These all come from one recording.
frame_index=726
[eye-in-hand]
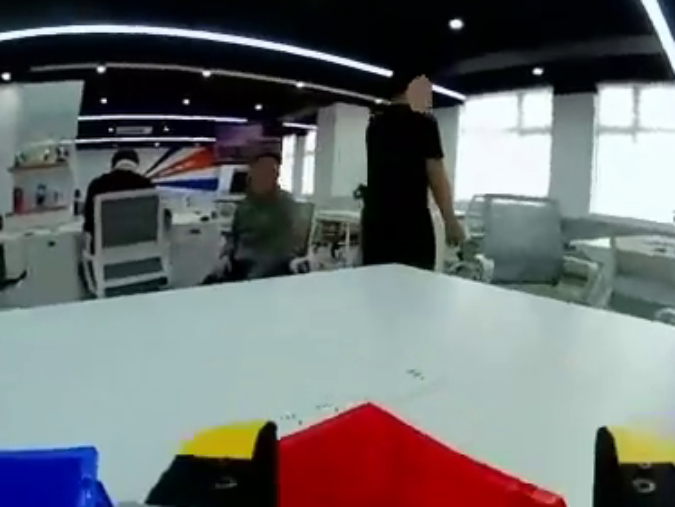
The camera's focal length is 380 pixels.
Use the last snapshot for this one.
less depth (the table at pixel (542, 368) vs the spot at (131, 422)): The spot at (131, 422).
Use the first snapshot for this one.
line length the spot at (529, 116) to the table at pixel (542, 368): 4.84 m.
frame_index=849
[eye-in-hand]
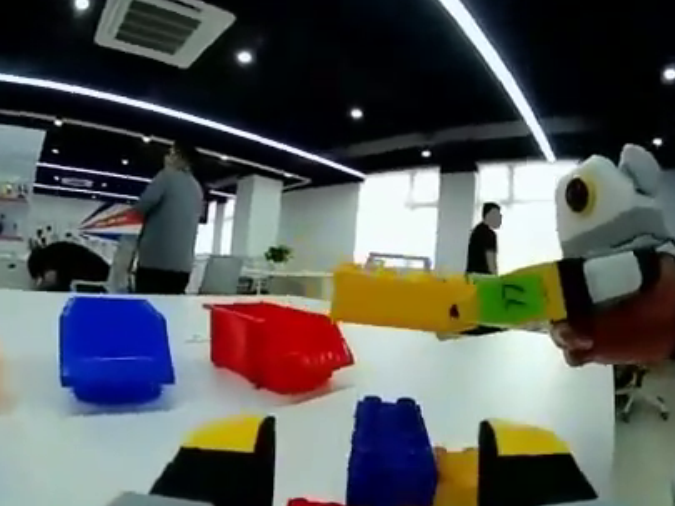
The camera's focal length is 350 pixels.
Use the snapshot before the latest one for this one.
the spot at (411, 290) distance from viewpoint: 0.84 m.
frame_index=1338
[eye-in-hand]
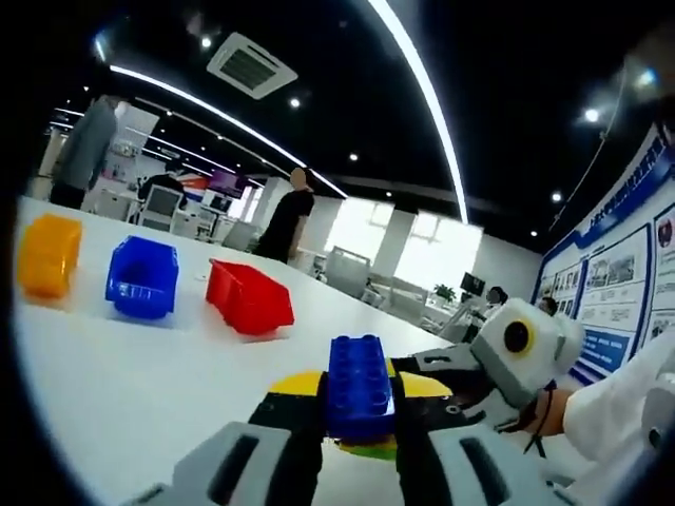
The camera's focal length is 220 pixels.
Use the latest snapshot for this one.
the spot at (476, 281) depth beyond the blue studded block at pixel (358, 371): 3.95 m.
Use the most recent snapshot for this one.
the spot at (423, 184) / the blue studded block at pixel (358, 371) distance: 4.57 m.
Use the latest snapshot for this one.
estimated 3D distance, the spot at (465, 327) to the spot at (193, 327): 2.55 m.
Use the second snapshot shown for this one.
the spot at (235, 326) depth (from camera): 0.40 m.
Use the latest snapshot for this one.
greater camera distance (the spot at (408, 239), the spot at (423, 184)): The spot at (408, 239).
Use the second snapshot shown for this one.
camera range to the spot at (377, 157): 5.44 m.
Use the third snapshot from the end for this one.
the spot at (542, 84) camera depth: 4.09 m.
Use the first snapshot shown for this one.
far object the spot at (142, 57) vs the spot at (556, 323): The spot at (142, 57).
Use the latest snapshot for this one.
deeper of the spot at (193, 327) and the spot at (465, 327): The spot at (465, 327).
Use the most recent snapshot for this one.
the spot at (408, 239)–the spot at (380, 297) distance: 3.06 m.
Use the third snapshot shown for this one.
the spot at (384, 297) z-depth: 2.27 m.
